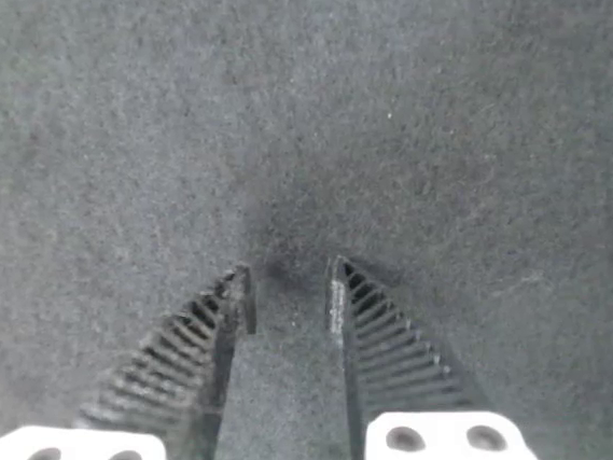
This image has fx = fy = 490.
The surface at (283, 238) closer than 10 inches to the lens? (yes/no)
yes
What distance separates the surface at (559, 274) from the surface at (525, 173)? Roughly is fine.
1 inch
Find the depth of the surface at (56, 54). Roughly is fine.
5 inches
